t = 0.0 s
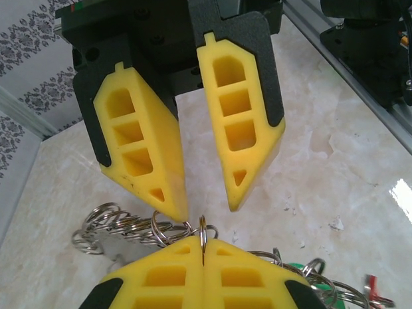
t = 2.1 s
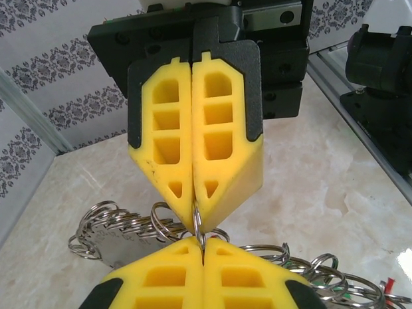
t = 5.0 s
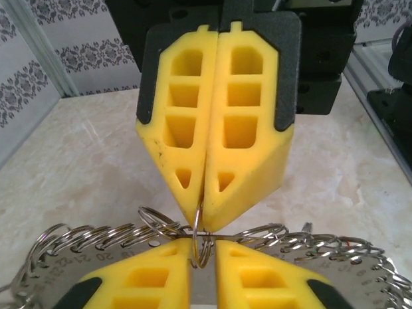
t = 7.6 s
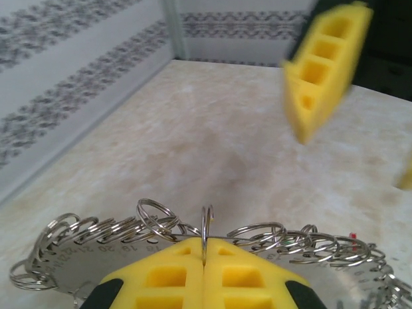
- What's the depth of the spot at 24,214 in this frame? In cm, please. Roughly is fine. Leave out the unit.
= 42
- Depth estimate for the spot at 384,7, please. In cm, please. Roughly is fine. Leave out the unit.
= 13
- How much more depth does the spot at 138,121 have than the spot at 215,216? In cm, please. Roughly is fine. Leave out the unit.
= 20
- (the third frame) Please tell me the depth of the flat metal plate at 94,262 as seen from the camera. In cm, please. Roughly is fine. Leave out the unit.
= 12
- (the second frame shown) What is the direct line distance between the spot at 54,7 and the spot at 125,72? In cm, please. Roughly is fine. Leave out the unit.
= 60
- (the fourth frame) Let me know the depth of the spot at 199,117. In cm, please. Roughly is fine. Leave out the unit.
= 54
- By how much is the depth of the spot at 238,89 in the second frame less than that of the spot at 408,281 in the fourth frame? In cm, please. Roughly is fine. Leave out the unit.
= 18
